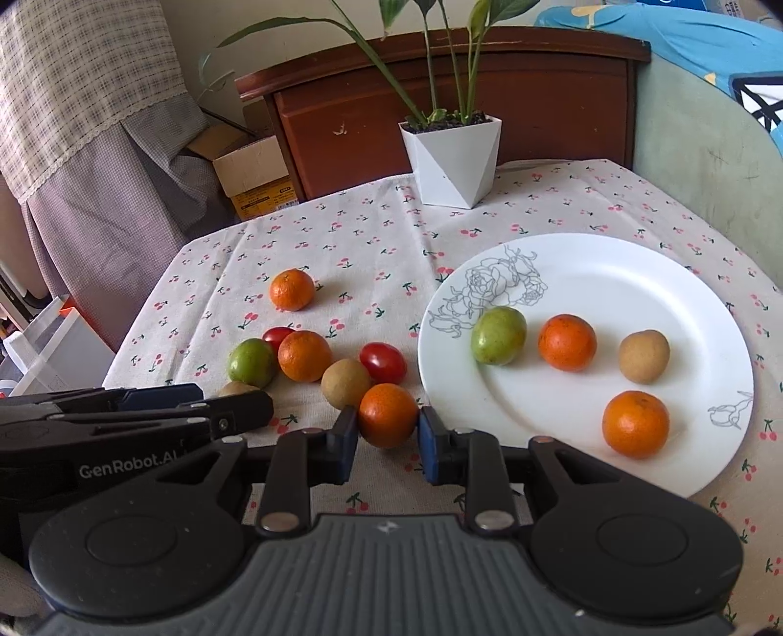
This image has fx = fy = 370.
Can I get the width of the green fruit?
Answer:
1.2 inches
closer one? the orange / the white plate
Answer:
The orange
The green fruit is how far from the camera?
Answer:
6.9 inches
